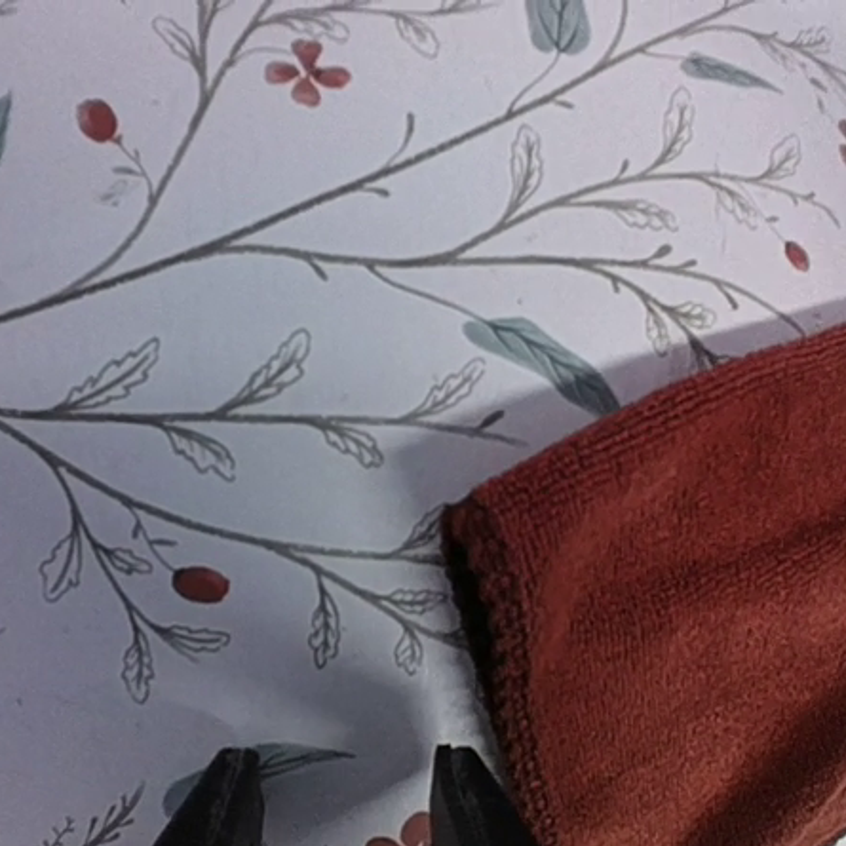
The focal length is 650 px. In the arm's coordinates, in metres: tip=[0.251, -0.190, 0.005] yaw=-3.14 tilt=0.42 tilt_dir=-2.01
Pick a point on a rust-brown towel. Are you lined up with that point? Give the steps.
Rust-brown towel: pixel (708, 590)
Where the gripper would land: (343, 762)
Offset right in the picture ~ 0.064 m
Offset up in the picture ~ 0.026 m
Picture right, in the arm's axes = (cos(yaw), sin(yaw)) = (cos(-3.14), sin(-3.14)) = (-1.000, -0.002)
Picture up, in the arm's axes = (-sin(yaw), cos(yaw)) = (0.002, -1.000)
Move = offset right * picture right + offset up * picture up = 0.064 * (-1.000, -0.002) + 0.026 * (0.002, -1.000) = (-0.064, -0.026) m
New position = tip + move = (0.251, -0.190) + (-0.064, -0.026) = (0.187, -0.216) m
Distance to move = sqrt((-0.064)**2 + (-0.026)**2) = 0.069 m
Lined up (within 0.02 m)? 0.069 >= 0.02, so no
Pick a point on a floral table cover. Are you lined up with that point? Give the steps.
Floral table cover: pixel (151, 305)
Where the gripper would land: (343, 762)
Offset right in the picture ~ -0.027 m
Offset up in the picture ~ 0.072 m
Picture right, in the arm's axes = (cos(yaw), sin(yaw)) = (cos(-3.14), sin(-3.14)) = (-1.000, -0.002)
Picture up, in the arm's axes = (-sin(yaw), cos(yaw)) = (0.002, -1.000)
Move = offset right * picture right + offset up * picture up = -0.027 * (-1.000, -0.002) + 0.072 * (0.002, -1.000) = (0.027, -0.072) m
New position = tip + move = (0.251, -0.190) + (0.027, -0.072) = (0.278, -0.262) m
Distance to move = sqrt(0.027**2 + (-0.072)**2) = 0.077 m
Lined up (within 0.02 m)? 0.077 >= 0.02, so no
